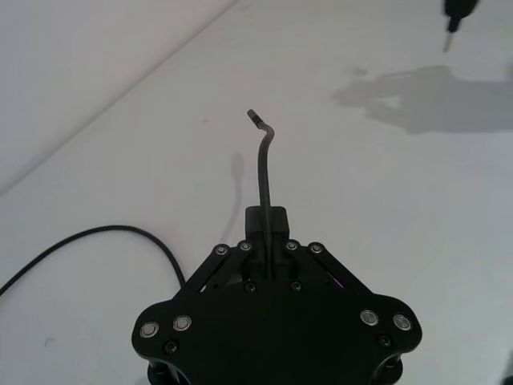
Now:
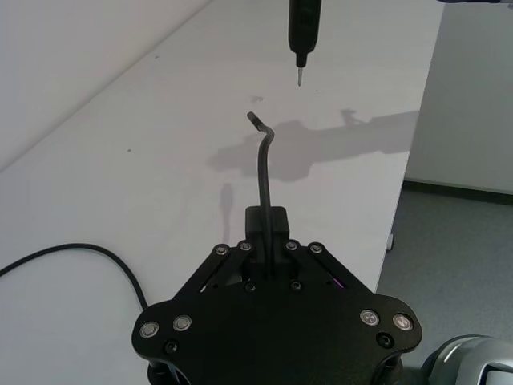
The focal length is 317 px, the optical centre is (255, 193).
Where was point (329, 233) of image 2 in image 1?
[467, 273]
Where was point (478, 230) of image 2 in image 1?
out of view
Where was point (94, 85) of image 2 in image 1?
[186, 26]
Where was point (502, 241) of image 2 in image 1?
out of view
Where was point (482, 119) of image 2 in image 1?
out of view
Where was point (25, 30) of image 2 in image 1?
out of view
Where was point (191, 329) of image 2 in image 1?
on the gripper
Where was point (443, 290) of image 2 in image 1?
out of view
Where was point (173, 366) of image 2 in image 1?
on the gripper
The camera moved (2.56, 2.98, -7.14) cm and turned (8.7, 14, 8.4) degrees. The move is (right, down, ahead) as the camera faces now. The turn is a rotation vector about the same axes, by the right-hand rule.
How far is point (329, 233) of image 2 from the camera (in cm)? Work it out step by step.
Match in image 1: (467, 273)
Lens distortion: small
With the camera's turn undone = (467, 273) rotated by (-8.7, -14, -8.4) degrees = (387, 289)
Parallax in x = 387 - 329 = 58 px
Pixels from centre = 387 - 255 = 132 px
Depth = (focal length * move right - pixels from centre * move ahead) / parallax = (317 * 2.56 - 132 * (-7.14)) / 58 = (811.52 - (-942.48)) / 58 = 1754 / 58 = 30.2 cm
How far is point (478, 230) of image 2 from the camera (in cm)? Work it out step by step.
Match in image 1: out of view, so can't triangulate
Estimated depth ~ 108.9 cm
